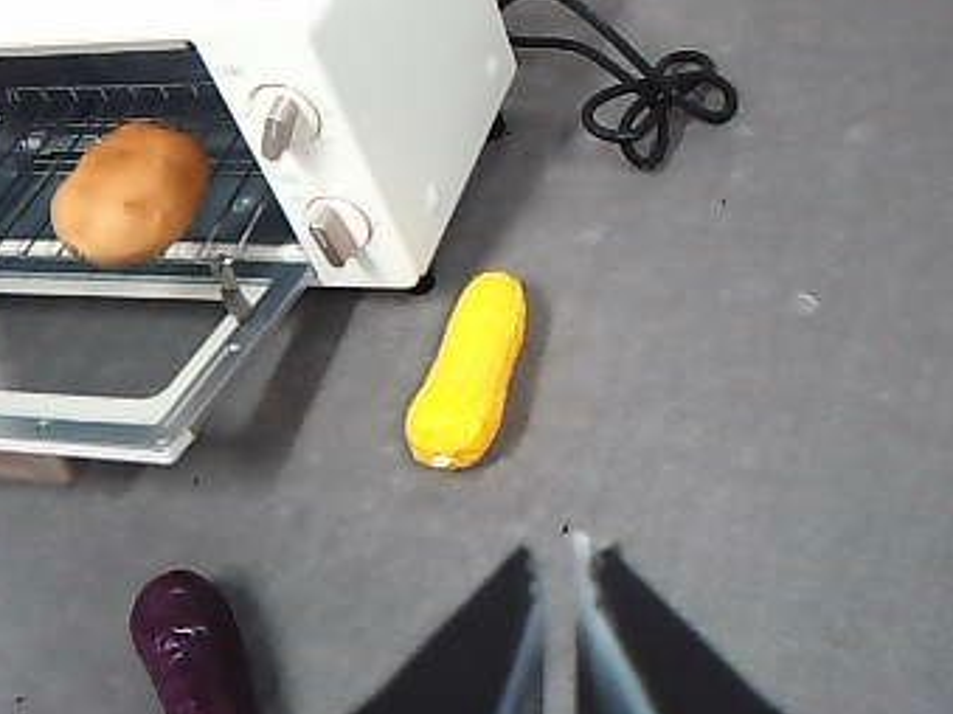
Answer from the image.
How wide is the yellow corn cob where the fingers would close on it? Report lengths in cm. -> ~4.1 cm
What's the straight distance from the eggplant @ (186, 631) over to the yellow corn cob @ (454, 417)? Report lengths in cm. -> ~15.8 cm
